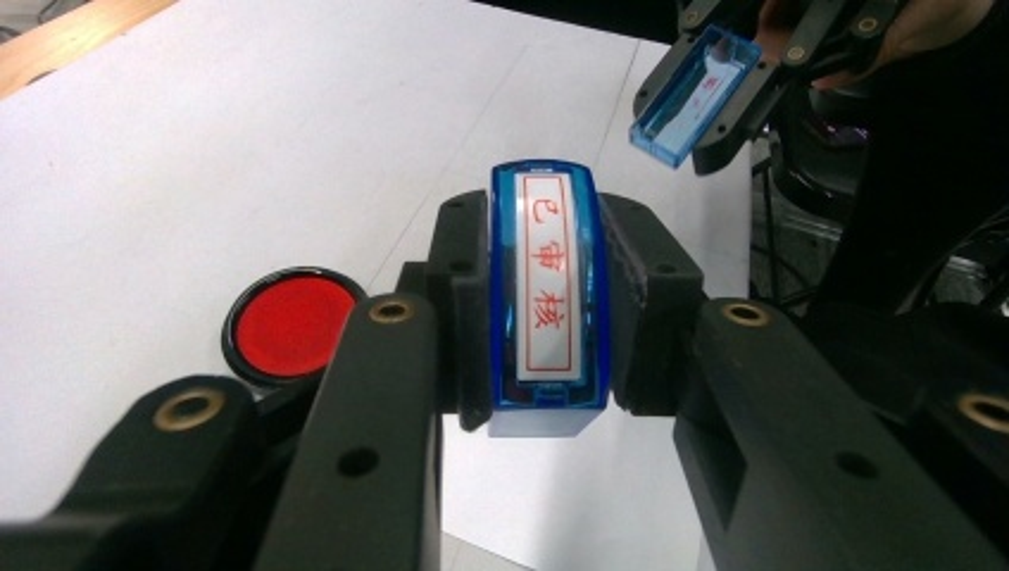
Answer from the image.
**Question:** How much distance separates the camera from the blue translucent plastic block stamp at (669,124) in centimetres? Reply in plain English.
**Answer:** The distance from the camera to the blue translucent plastic block stamp at (669,124) is 19.3 centimetres.

**Question:** Along its longest axis, how long is the blue translucent plastic block stamp at (669,124) in centimetres? Reply in plain English.
**Answer:** Judging from the image, the blue translucent plastic block stamp at (669,124) is about 5.1 centimetres long.

